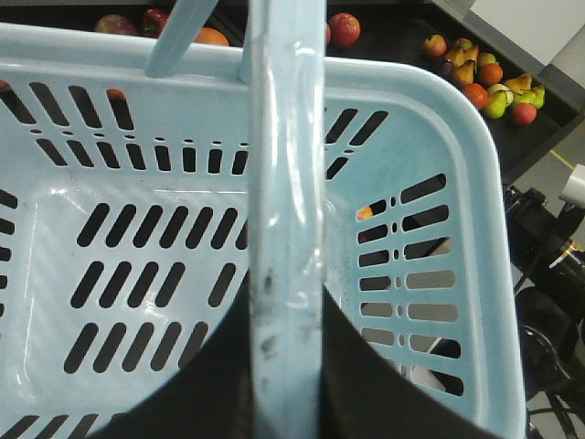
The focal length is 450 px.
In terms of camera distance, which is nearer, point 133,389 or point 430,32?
point 133,389

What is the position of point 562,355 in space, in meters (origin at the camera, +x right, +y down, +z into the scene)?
(0.289, 0.158, 0.467)

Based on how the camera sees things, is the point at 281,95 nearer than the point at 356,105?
Yes

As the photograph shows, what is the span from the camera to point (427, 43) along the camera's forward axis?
144.9 cm

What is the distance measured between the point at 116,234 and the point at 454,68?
1294mm

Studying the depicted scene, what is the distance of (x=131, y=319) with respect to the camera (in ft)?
1.032

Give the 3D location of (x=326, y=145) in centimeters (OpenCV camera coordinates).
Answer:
(2.8, -3.4, 27.7)

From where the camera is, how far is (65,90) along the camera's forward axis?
0.704 feet

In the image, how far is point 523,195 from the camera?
44.5 cm

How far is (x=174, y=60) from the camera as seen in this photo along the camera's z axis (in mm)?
189

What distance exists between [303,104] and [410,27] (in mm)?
1732

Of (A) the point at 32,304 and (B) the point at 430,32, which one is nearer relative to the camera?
(A) the point at 32,304

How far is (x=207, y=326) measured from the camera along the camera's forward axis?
0.323 m

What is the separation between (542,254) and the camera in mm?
415

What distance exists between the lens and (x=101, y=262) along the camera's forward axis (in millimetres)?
319

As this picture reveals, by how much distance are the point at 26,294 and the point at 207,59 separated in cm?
21.2

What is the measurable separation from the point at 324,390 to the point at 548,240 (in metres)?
0.421
